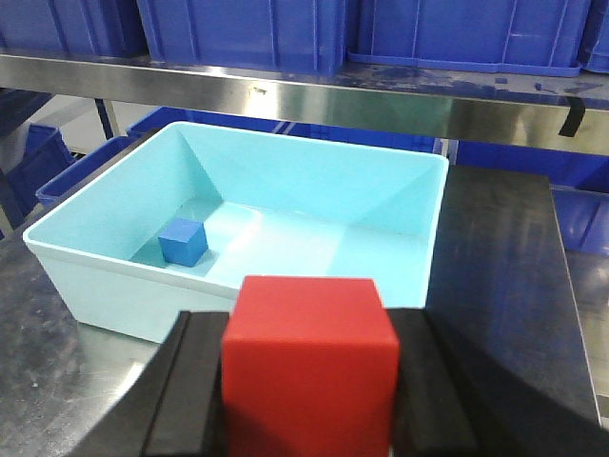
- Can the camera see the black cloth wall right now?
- No.
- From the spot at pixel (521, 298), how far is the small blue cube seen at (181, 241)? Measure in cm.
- 33.6 cm.
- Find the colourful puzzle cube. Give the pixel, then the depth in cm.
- Not found.
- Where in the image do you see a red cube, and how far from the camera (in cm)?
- (309, 367), 8.8 cm
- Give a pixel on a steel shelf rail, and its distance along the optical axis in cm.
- (285, 89), 66.6 cm
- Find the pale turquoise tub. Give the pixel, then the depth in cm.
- (114, 290), 37.9 cm
